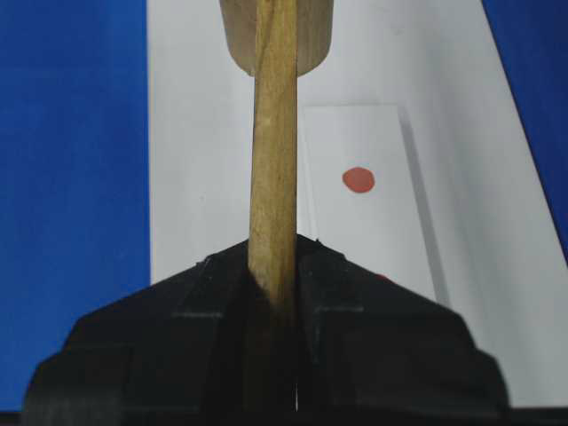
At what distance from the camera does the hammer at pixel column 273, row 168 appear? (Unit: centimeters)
Seen from the camera, the hammer at pixel column 273, row 168 lies at a depth of 12.5 centimetres.
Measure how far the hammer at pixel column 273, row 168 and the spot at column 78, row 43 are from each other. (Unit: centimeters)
The vector from the hammer at pixel column 273, row 168 to the spot at column 78, row 43 has a length of 28.7 centimetres.
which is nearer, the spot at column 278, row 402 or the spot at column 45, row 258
Of the spot at column 278, row 402 and the spot at column 45, row 258, the lower depth value goes to the spot at column 278, row 402.
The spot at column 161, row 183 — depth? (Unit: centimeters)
Relative to the camera, the spot at column 161, row 183 sits at a depth of 32.2 centimetres.
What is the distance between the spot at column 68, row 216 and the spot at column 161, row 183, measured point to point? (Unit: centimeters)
The spot at column 161, row 183 lies at a distance from the spot at column 68, row 216 of about 5.3 centimetres.
